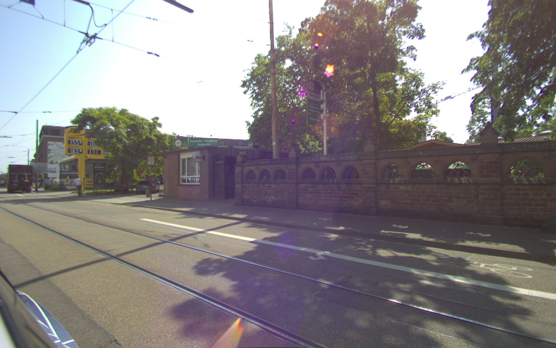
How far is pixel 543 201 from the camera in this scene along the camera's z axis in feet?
24.3

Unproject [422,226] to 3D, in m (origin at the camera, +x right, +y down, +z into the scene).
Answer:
(4.23, 1.48, 8.21)

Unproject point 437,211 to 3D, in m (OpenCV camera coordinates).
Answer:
(5.07, 1.16, 8.93)

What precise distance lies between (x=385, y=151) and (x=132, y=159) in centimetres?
2522

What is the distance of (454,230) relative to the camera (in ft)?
24.7

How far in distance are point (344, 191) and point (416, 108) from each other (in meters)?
5.24

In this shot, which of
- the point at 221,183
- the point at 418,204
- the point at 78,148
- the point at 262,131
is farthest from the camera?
the point at 78,148

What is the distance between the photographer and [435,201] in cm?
900

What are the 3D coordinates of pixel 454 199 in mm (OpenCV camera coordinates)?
(5440, 787, 8679)

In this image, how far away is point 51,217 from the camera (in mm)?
12377

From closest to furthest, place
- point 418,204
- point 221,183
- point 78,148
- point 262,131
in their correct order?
1. point 418,204
2. point 221,183
3. point 262,131
4. point 78,148

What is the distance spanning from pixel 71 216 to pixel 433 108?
16336mm

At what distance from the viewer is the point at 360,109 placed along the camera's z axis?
42.0ft

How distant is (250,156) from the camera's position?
16.4 meters

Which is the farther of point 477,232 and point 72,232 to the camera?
point 72,232

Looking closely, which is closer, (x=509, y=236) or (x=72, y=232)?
(x=509, y=236)

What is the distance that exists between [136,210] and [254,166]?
22.2ft

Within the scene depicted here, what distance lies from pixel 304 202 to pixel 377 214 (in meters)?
3.16

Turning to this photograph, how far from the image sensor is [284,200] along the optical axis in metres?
13.0

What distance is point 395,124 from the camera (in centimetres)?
1295

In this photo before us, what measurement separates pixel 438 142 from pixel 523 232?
439cm

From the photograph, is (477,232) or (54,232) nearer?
(477,232)

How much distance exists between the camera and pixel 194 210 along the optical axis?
13841 mm
